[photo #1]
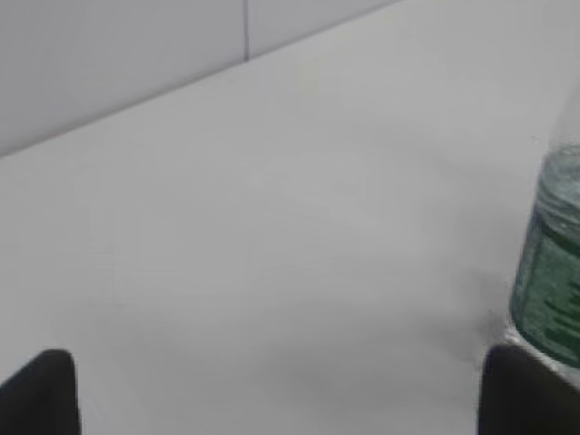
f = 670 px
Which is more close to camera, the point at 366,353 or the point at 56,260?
point at 366,353
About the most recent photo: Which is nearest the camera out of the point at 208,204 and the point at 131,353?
point at 131,353
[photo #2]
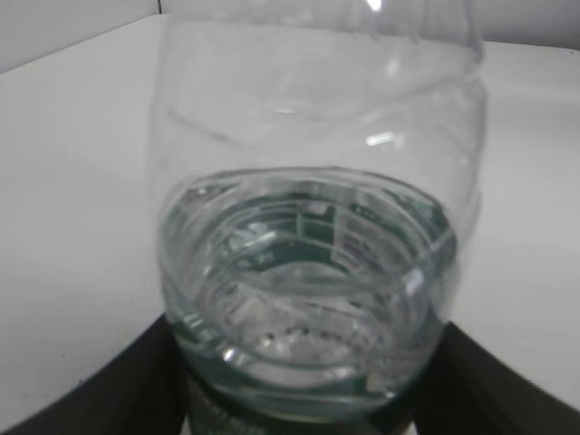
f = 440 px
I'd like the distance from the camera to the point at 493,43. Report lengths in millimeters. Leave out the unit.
561
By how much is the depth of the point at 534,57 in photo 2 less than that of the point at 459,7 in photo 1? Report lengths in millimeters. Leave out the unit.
205
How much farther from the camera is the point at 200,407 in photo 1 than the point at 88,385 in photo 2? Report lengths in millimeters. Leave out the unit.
197
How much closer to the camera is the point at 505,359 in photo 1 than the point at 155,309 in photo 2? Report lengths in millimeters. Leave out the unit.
80
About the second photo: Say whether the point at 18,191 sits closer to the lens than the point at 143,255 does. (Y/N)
N
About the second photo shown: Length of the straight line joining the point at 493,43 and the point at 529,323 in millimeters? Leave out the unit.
471
